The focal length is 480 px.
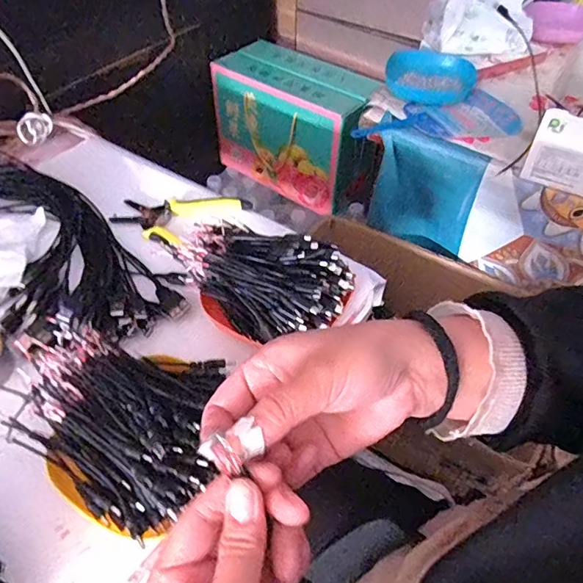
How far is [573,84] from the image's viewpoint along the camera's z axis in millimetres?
753

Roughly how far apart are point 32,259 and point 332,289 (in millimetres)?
335

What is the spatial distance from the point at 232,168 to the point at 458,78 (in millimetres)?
531

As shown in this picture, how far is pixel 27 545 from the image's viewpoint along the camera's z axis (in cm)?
36.0

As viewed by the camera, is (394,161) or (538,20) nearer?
(394,161)

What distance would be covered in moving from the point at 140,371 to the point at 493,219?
540 millimetres

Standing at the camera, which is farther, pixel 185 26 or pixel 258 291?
pixel 185 26

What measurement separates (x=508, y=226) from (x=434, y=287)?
6.91 inches

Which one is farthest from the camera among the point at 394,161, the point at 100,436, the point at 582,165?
the point at 394,161

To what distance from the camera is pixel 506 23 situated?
0.788 meters

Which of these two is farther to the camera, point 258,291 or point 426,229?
point 426,229

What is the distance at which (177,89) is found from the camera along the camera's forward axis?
1005mm

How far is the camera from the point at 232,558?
21.2 centimetres

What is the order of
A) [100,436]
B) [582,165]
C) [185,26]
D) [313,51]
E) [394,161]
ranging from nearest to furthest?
[100,436] → [582,165] → [394,161] → [185,26] → [313,51]

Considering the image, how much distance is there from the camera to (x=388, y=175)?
2.526 ft

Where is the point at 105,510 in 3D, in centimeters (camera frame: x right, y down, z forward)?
(-13.2, 15.6, 34.4)

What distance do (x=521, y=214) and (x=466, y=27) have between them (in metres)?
0.348

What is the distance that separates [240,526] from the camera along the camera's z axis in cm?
22.2

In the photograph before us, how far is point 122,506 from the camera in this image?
0.345 meters

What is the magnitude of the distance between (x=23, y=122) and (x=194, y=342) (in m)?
0.444

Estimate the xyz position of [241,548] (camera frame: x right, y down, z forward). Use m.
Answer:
(-0.022, 0.114, 0.214)

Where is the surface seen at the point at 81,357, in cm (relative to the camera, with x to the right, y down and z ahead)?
(-17.3, 5.4, 40.0)

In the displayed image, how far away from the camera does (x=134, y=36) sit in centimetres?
85.9
